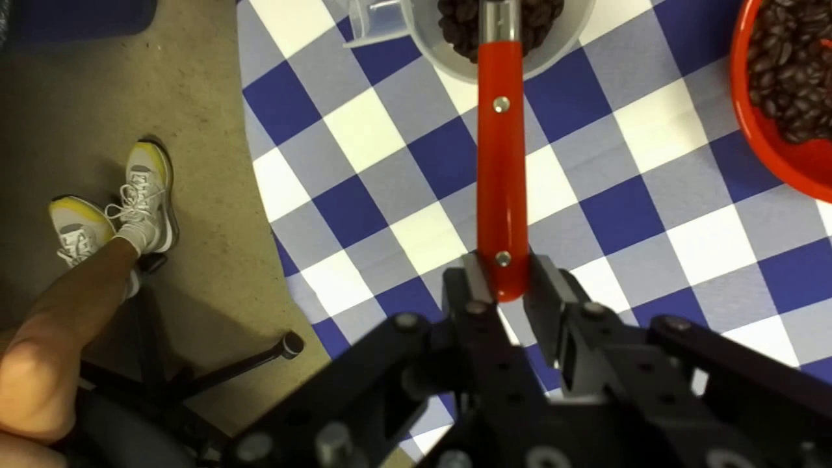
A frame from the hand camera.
I'm curious how wide the handle is.
Answer:
1.6 cm
I'm curious how long the handle is.
Answer:
8.9 cm
Distance of the handle from the lens?
Answer:
16.3 cm
